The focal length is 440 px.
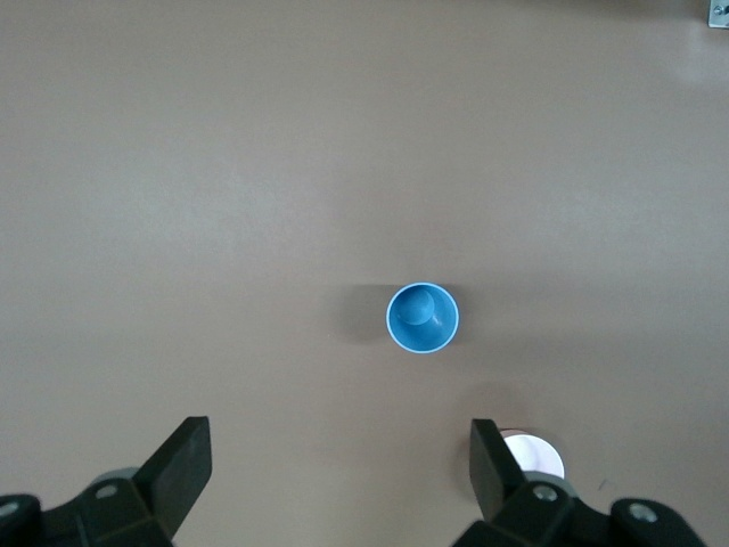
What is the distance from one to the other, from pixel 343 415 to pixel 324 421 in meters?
0.029

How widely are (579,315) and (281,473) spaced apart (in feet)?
1.584

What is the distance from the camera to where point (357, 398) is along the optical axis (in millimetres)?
630

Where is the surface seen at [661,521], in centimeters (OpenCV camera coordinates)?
(6.3, 5.2, 9.4)

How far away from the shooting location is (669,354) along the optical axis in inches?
24.69

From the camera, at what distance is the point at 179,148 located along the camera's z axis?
1.978ft

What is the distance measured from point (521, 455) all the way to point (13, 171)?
2.640 ft

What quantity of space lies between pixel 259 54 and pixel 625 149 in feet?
1.708

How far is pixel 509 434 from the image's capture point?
619mm

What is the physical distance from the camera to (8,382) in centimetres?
62.5

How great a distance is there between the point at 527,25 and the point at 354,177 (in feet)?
1.022

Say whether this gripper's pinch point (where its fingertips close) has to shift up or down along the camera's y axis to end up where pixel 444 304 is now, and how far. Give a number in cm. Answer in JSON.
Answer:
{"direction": "up", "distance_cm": 2.8}

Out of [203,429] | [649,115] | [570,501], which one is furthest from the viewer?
[649,115]

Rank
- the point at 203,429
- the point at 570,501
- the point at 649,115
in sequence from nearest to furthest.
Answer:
the point at 570,501 < the point at 203,429 < the point at 649,115

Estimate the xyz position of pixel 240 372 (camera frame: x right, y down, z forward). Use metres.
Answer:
(-0.181, 0.133, 0.626)

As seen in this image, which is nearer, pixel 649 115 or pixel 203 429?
pixel 203 429

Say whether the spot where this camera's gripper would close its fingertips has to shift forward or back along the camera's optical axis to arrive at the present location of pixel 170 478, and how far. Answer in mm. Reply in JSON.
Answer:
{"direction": "back", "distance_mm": 42}

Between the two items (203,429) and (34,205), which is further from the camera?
(34,205)

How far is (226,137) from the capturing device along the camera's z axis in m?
0.602

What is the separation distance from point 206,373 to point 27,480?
0.306m

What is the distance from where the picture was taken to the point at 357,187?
0.608m

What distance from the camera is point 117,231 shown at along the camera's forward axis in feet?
2.003

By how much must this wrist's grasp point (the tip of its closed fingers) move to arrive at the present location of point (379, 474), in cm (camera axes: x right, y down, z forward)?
(2.7, 22.2, 47.3)

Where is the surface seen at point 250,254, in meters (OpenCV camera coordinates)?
(-0.164, -0.033, 0.614)

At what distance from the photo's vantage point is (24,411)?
0.628 meters

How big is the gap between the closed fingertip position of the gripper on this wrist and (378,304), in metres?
0.457
